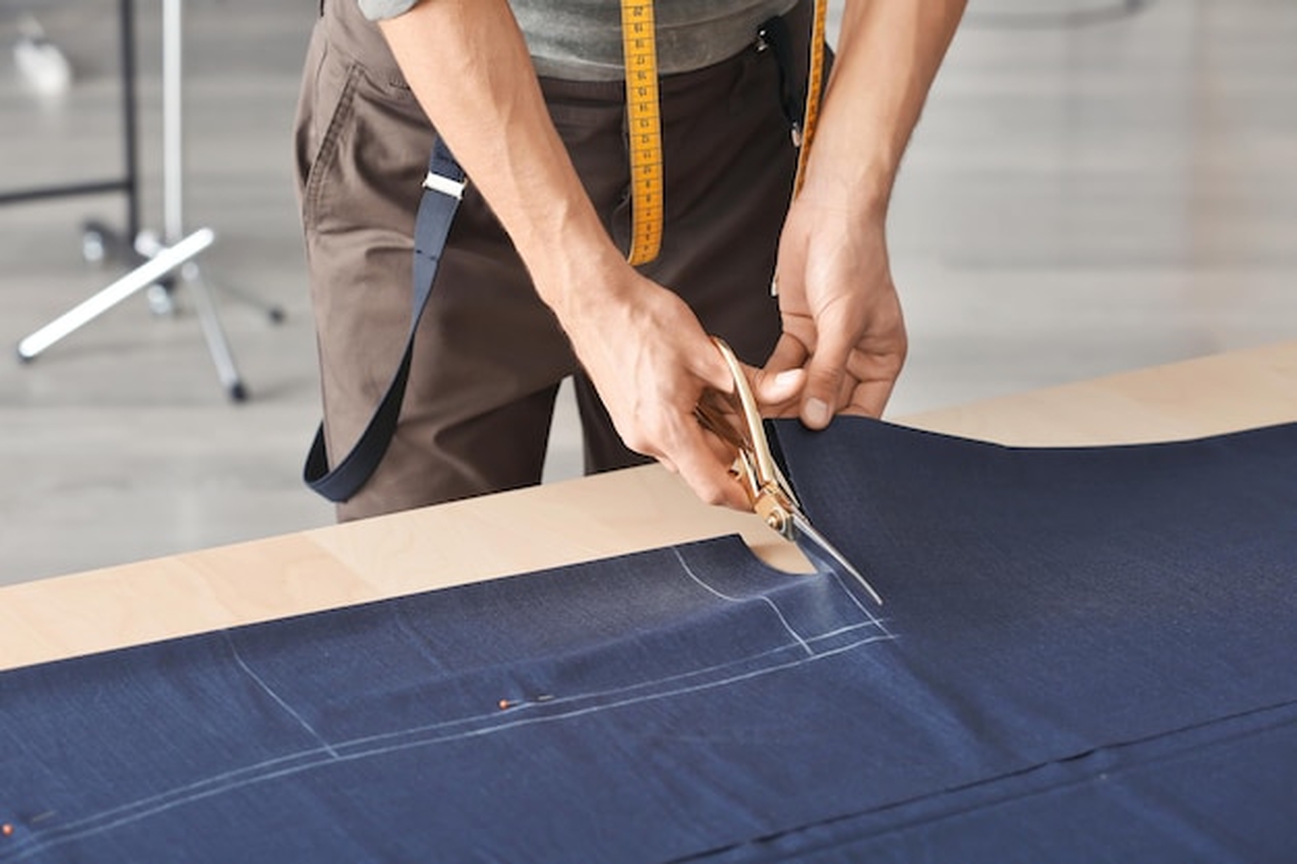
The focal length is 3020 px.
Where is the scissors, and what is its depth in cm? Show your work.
Location: (763, 467)
Edges: (713, 336), (879, 603)
Span in pixels = sqrt((879 - 713)**2 + (603 - 336)**2) = 314 px
Actual span ~ 19.5 cm
Depth = focal length * actual span / span in pixels = 3020 * 19.5 / 314 = 187.5 cm
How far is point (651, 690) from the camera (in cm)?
174.2
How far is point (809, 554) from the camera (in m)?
1.872
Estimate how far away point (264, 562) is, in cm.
187.0
